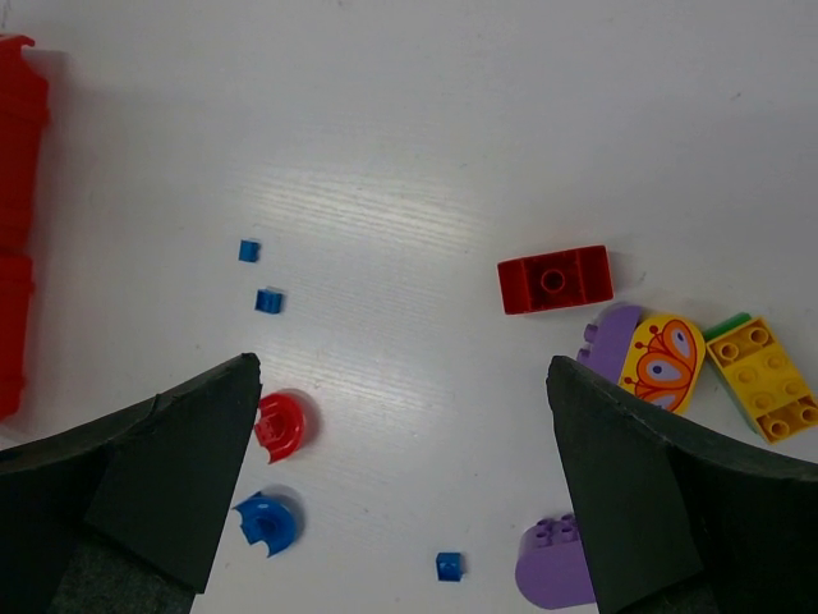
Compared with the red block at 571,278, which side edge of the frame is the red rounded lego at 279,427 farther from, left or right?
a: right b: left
a
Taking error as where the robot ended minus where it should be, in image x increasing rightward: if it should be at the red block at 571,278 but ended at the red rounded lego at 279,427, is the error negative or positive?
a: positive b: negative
b
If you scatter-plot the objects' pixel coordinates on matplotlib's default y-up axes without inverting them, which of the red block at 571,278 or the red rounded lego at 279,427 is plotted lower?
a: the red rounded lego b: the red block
b
